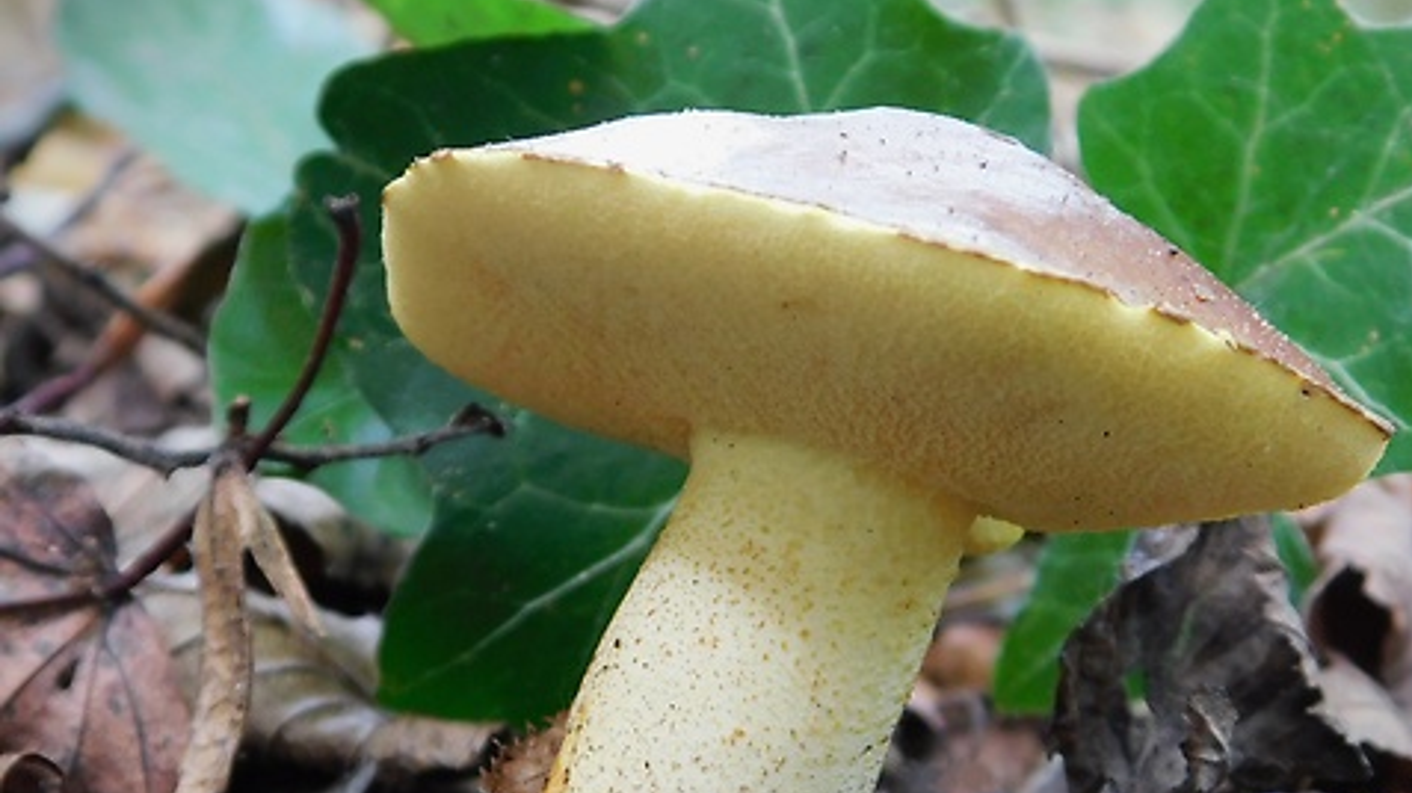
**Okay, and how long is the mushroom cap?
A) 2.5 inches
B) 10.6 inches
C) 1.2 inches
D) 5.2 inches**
A

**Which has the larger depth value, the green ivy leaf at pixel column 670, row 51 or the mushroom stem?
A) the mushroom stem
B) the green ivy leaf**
B

